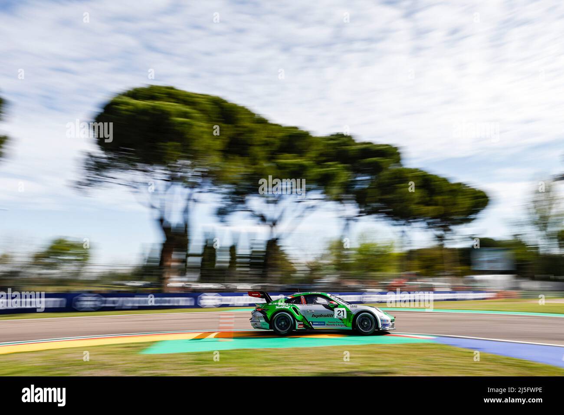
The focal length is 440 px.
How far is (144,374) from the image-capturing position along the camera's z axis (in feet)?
20.8

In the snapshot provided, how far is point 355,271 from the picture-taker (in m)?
31.2

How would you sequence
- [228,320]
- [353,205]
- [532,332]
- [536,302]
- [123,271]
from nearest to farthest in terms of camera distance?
[532,332] → [228,320] → [123,271] → [536,302] → [353,205]

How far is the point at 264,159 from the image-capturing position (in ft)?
88.3

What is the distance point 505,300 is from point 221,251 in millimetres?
19597

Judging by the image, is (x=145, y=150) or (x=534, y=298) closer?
(x=145, y=150)

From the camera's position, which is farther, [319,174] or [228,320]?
[319,174]

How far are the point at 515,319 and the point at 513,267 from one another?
43501 millimetres

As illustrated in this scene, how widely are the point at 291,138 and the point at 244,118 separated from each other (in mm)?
3703

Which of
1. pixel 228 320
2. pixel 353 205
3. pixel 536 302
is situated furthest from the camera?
pixel 353 205

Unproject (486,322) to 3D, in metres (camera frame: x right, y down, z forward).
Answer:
(6.49, 3.64, 14.09)

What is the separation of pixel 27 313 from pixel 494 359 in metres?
18.1

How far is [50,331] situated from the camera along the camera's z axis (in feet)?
41.3

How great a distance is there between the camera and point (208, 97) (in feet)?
81.1

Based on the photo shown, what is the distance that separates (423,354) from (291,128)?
2177 cm

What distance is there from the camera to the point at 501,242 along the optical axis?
63.9 metres

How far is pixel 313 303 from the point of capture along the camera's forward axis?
10.4 meters

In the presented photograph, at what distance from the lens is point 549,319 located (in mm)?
14914

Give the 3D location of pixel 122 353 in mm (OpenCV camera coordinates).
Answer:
(-3001, 2732, 8344)

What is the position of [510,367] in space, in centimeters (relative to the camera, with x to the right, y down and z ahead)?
(345, 242, 670)

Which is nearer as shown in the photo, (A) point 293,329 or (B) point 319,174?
(A) point 293,329

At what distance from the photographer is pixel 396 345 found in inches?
348

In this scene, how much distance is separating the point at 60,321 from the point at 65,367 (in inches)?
381
